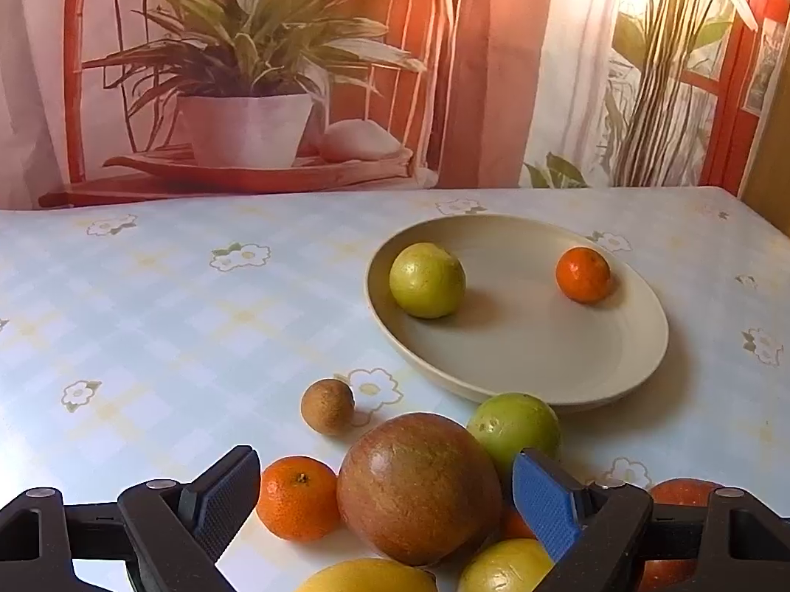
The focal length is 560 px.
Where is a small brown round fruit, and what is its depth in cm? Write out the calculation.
Location: (327, 405)
Edge pixels: (327, 379), (327, 435)
Apparent size = 435 − 379 = 56 px
True size ≈ 2.7 cm
Distance from the camera = focal length × true size / apparent size = 560 × 2.7 / 56 = 27.0 cm
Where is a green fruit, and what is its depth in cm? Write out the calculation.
Location: (425, 275)
Edge pixels: (392, 264), (462, 299)
Apparent size = √((462 − 392)² + (299 − 264)²) = 78 px
True size ≈ 4.6 cm
Distance from the camera = focal length × true size / apparent size = 560 × 4.6 / 78 = 33.0 cm
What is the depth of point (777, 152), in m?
0.64
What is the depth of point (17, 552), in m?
0.07
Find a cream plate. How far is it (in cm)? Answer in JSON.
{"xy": [515, 335], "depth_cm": 33.9}
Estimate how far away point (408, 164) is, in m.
0.61
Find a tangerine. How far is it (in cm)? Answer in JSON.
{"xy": [298, 488], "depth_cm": 21.3}
